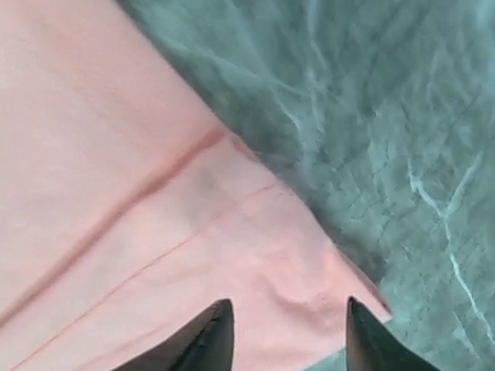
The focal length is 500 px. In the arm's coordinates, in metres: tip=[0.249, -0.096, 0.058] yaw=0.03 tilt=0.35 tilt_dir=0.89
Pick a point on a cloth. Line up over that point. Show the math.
Cloth: pixel (74, 205)
Spot straight below the gripper: (264, 232)
Error right in the picture ≈ -0.060 m
Error up in the picture ≈ 0.022 m
Picture right, in the arm's axes = (cos(yaw), sin(yaw)) = (cos(0.03), sin(0.03)) = (1.000, 0.030)
Picture up, in the arm's axes = (-sin(yaw), cos(yaw)) = (-0.030, 1.000)
Move = error right · picture right + error up · picture up = -0.060 · (1.000, 0.030) + 0.022 · (-0.030, 1.000) = (-0.061, 0.020) m
New position = tip + move = (0.249, -0.096) + (-0.061, 0.020) = (0.188, -0.076) m
Length of the move = √((-0.061)² + 0.020²) = 0.064 m
Lined up already (within 0.02 m)? 0.064 ≥ 0.02, so no
